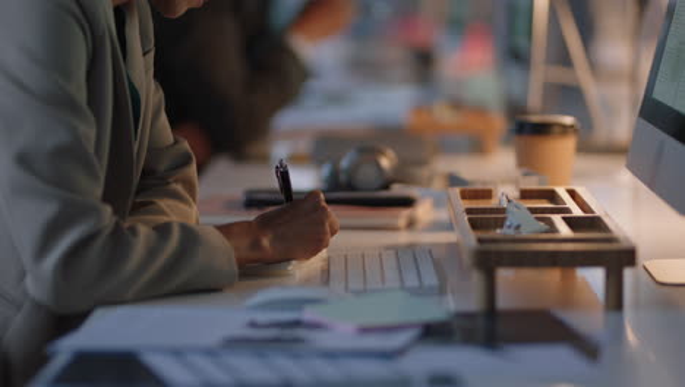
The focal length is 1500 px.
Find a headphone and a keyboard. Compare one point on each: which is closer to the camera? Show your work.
Headphone: at (362, 169), depth ~ 214.9 cm
Keyboard: at (382, 270), depth ~ 163.6 cm
Comparison: 163.6 < 214.9
Closer: keyboard
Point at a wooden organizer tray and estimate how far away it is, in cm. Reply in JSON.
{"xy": [540, 249], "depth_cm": 145.0}
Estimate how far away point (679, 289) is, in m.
1.648
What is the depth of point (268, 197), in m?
2.115
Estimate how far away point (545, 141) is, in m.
2.150
